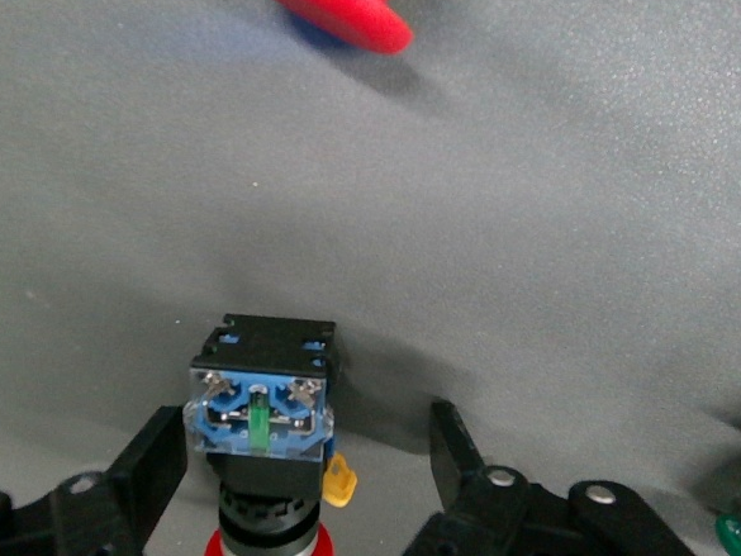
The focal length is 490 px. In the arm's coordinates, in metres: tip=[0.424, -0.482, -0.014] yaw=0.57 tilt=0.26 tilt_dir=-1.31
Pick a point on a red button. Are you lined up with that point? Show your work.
Red button: pixel (262, 410)
Where the gripper would land: (308, 443)
Error right in the picture: about -0.004 m
Error up in the picture: about 0.040 m
Picture right, in the arm's axes = (cos(yaw), sin(yaw)) = (cos(0.57), sin(0.57)) = (0.842, 0.540)
Picture up, in the arm's axes = (-sin(yaw), cos(yaw)) = (-0.540, 0.842)
Move = error right * picture right + error up * picture up = -0.004 * (0.842, 0.540) + 0.040 * (-0.540, 0.842) = (-0.025, 0.032) m
Goal = tip + move = (0.424, -0.482) + (-0.025, 0.032) = (0.399, -0.450) m
Distance to move = sqrt((-0.025)^2 + 0.032^2) = 0.041 m
Lined up (within 0.02 m)? 0.041 >= 0.02, so no
